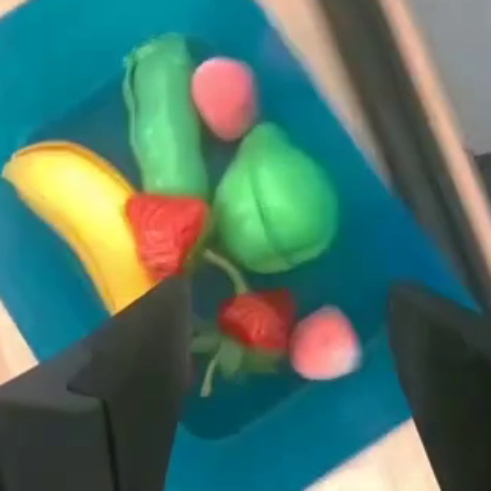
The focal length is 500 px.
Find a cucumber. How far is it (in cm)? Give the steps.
Pixel: (162, 115)
Edge pixels: (152, 38), (173, 191)
Apparent size = sqrt((173 - 152)**2 + (191 - 38)**2) = 154 px
Physical size ~ 6.3 cm
Depth = focal length * physical size / apparent size = 500 * 6.3 / 154 = 20.5 cm
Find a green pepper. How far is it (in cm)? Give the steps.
Pixel: (275, 207)
Edge pixels: (225, 255), (314, 162)
Apparent size = sqrt((314 - 225)**2 + (255 - 162)**2) = 129 px
Physical size ~ 4.6 cm
Depth = focal length * physical size / apparent size = 500 * 4.6 / 129 = 17.8 cm
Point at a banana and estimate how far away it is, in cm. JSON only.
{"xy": [77, 215], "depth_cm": 19.1}
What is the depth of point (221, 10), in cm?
19.5
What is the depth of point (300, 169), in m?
0.181
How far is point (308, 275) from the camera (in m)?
0.205
